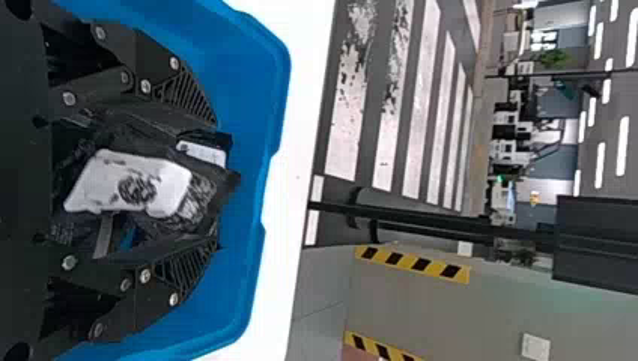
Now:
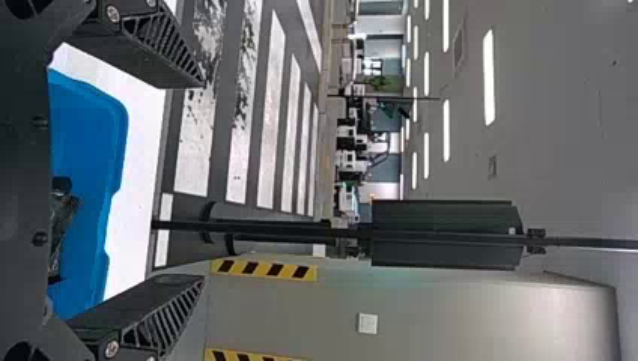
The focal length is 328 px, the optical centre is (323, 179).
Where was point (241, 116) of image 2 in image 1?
[391, 100]
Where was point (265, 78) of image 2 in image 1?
[417, 60]
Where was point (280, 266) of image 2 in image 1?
[427, 262]
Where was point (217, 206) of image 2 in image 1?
[363, 192]
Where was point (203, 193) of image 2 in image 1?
[351, 177]
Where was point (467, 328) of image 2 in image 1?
out of view
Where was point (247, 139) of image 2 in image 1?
[396, 124]
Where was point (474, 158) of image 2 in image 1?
out of view
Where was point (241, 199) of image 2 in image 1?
[386, 186]
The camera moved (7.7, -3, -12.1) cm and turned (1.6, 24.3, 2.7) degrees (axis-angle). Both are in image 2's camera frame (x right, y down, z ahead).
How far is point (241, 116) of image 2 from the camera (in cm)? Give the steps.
Match in image 1: (391, 100)
Lens distortion: small
Corrected for the turn = (391, 100) rotated by (-1.6, -24.3, -2.7) degrees = (246, 110)
Shift in y = 110 − 116 = -6 px, too small to triangulate
Depth ≈ 290.5 cm
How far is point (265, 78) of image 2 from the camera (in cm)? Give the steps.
Match in image 1: (417, 60)
Lens distortion: small
Corrected for the turn = (417, 60) rotated by (-1.6, -24.3, -2.7) degrees = (270, 72)
Shift in y = 72 − 78 = -6 px, too small to triangulate
Depth ≈ 353.5 cm
